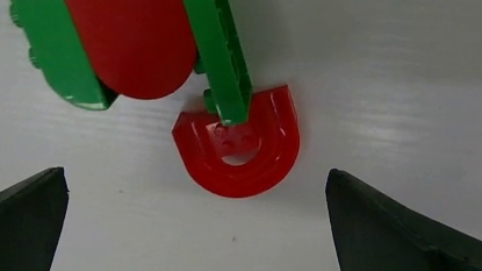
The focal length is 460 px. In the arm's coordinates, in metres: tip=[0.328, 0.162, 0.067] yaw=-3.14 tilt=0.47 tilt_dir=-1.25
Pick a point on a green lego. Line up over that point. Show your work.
Green lego: pixel (41, 14)
Going straight down, the gripper lands at: (212, 133)
Offset right in the image: about -0.056 m
Offset up in the image: about 0.048 m
Image right, in the arm's axes = (cos(yaw), sin(yaw)) = (cos(-3.14), sin(-3.14)) = (-1.000, -0.002)
Image up, in the arm's axes = (-sin(yaw), cos(yaw)) = (0.002, -1.000)
Move = offset right * image right + offset up * image up = -0.056 * (-1.000, -0.002) + 0.048 * (0.002, -1.000) = (0.056, -0.048) m
Target = tip + move = (0.328, 0.162) + (0.056, -0.048) = (0.384, 0.114) m
Distance to move = sqrt(0.056^2 + (-0.048)^2) = 0.074 m
Already lined up (within 0.02 m)? 0.074 >= 0.02, so no
